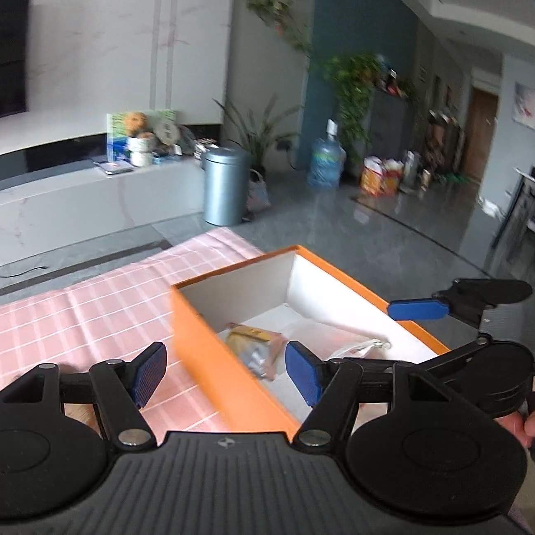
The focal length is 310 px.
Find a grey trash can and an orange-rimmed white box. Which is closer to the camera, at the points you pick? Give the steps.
Grey trash can: at (225, 166), depth ≈ 150.0 cm
Orange-rimmed white box: at (273, 288), depth ≈ 47.2 cm
Compare the depths: 47.2 < 150.0
Answer: orange-rimmed white box
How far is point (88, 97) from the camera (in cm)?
129.0
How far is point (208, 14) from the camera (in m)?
1.356
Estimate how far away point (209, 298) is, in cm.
39.2
